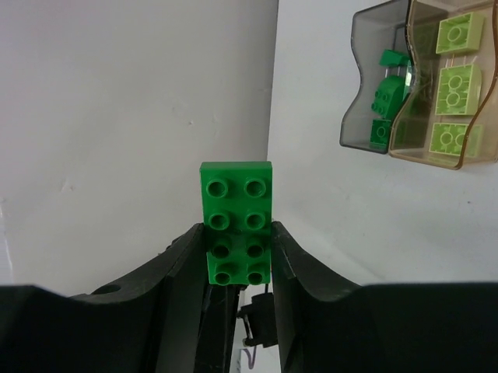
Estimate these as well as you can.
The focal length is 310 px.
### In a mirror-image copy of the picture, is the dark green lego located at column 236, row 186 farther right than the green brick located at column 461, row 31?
Yes.

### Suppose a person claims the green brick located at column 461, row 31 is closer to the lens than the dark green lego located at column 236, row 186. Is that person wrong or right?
Wrong.

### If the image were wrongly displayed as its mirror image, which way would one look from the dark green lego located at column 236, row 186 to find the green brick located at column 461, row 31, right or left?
Left.

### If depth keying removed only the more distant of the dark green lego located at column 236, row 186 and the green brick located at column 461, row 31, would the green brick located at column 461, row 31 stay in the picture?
No.

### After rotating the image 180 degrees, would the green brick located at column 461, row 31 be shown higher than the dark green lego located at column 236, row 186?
No.

